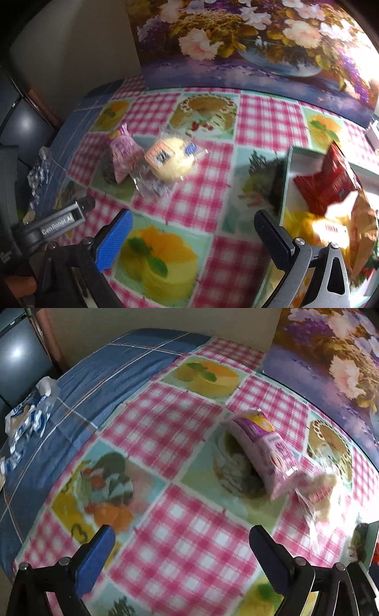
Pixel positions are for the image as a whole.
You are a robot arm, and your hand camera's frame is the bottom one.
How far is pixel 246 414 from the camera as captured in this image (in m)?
0.179

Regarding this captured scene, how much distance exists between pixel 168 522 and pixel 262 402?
0.717 ft

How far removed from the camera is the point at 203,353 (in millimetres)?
296

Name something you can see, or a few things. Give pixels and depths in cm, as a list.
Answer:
- pink packet [265,451]: 15.1 cm

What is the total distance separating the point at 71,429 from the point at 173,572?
0.819ft

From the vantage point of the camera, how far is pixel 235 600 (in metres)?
0.116

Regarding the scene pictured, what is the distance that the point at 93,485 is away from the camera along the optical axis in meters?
0.170

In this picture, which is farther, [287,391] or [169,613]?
[287,391]

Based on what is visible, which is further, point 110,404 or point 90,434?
point 110,404

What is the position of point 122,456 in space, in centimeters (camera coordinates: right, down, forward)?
(-8.0, -0.8, 18.7)

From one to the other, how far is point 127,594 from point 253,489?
17.5cm

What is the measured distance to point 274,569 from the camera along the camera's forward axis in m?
0.067

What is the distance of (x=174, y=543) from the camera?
0.473ft

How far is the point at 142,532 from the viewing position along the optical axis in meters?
0.148

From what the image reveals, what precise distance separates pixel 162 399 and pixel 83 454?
0.441ft

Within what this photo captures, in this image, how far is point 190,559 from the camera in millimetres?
137

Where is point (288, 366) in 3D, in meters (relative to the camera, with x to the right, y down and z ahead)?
(0.183, -0.181, 0.228)

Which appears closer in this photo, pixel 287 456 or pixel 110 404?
pixel 287 456
